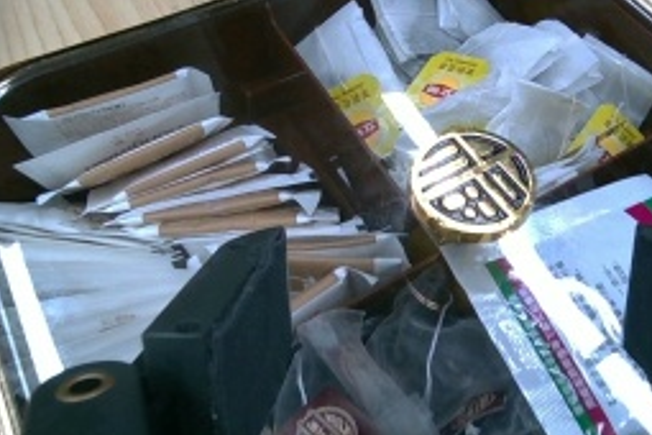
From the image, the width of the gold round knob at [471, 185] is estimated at 1.4 inches.
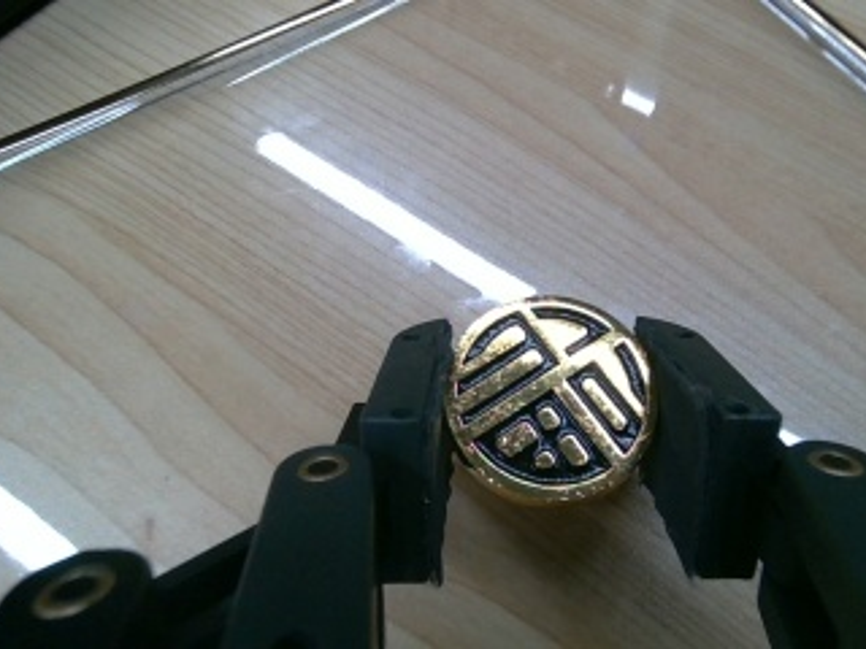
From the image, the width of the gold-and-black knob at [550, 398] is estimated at 1.1 inches.
